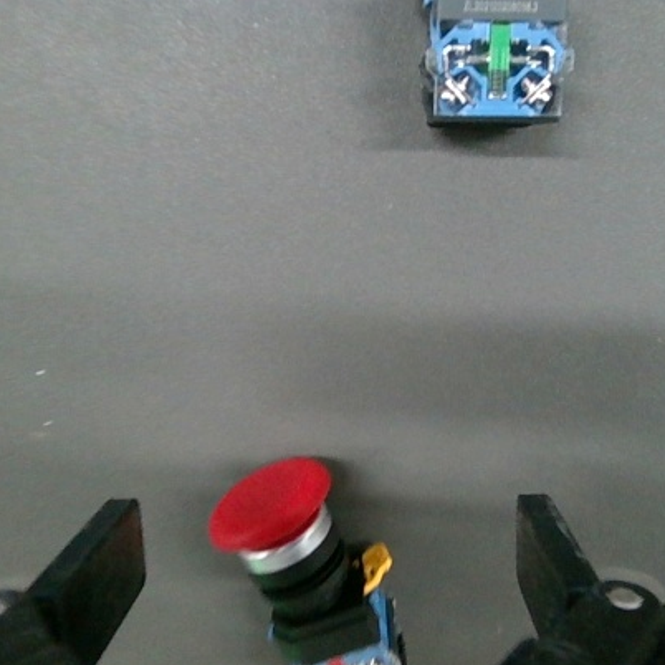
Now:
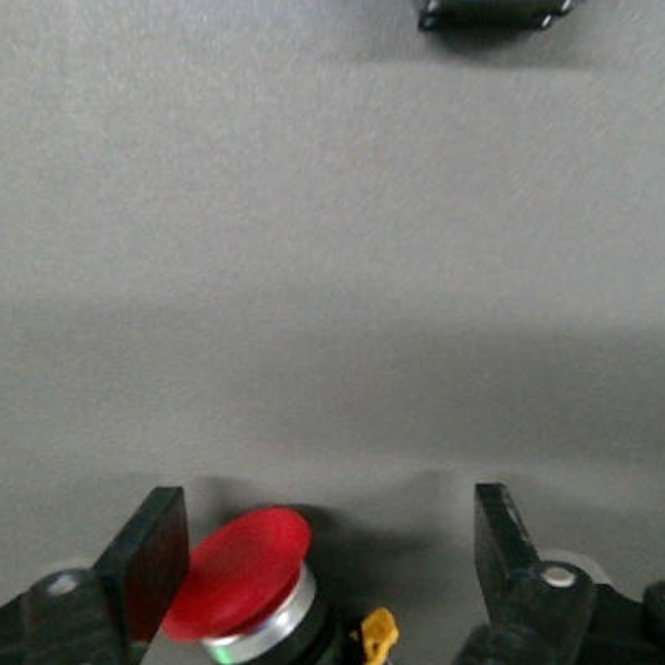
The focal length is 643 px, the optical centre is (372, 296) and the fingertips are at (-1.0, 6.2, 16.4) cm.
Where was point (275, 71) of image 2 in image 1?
[309, 155]
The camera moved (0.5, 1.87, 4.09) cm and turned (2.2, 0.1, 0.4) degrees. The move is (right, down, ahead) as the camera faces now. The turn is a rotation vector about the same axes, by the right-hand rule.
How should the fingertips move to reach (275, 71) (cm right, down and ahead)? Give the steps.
Match in image 1: (309, 155)
Lens distortion: small
Without the rotation = (309, 155) rotated by (-2.2, -0.1, -0.4) degrees = (307, 181)
Disparity in y = 181 - 71 = 110 px
Pixels from centre = 181 - 296 = -115 px
Depth = (focal length * move down - pixels from centre * move ahead) / disparity = (643 * 1.87 - (-115) * 4.09) / 110 = (1202.41 - (-470.35)) / 110 = 1672.76 / 110 = 15.2 cm
Right of the camera = (x - centre x) * depth / focal length = (275 - 372) * 15.2 / 643 = -2.3 cm
Down from the camera = (y - centre y) * depth / focal length = (71 - 296) * 15.2 / 643 = -5.3 cm
From the fingertips = (right, down, depth) - fingertips = (-2.3, -5.3, 15.2) - (-1.0, 6.2, 16.4) = (-1.3, -11.5, -1.2) cm
If I closed now, would that point be between the fingertips? no
